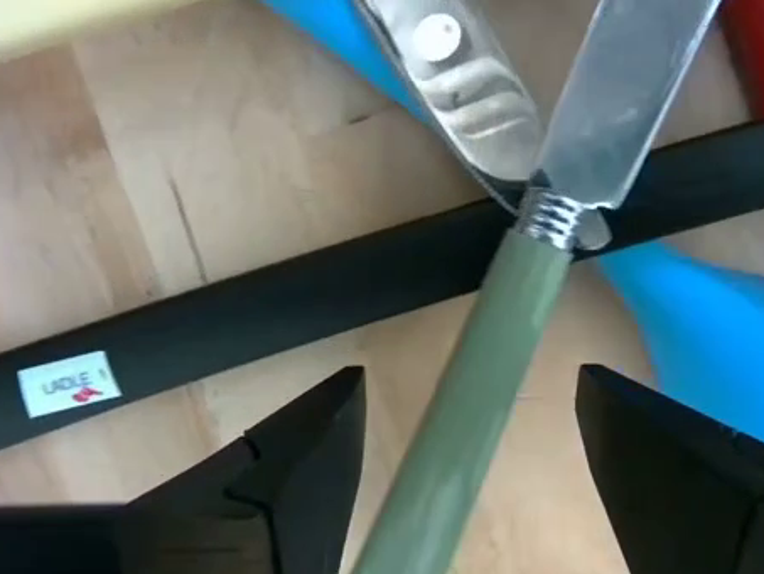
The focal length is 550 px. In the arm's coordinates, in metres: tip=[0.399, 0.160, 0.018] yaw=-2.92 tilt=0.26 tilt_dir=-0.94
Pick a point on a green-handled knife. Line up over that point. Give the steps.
Green-handled knife: pixel (469, 365)
Spot straight below the gripper: (484, 394)
Gap right in the image ≈ -0.002 m
Gap up in the image ≈ 0.008 m
Image right, in the arm's axes = (cos(yaw), sin(yaw)) = (cos(-2.92), sin(-2.92)) = (-0.976, -0.220)
Image up, in the arm's axes = (-sin(yaw), cos(yaw)) = (0.220, -0.976)
Move = gap right × image right + gap up × image up = -0.002 × (-0.976, -0.220) + 0.008 × (0.220, -0.976) = (0.004, -0.007) m
Target = tip + move = (0.399, 0.160) + (0.004, -0.007) = (0.403, 0.153) m
Distance to move = √(0.004² + (-0.007)²) = 0.008 m
Already lined up (within 0.02 m)? 0.008 < 0.02, so yes
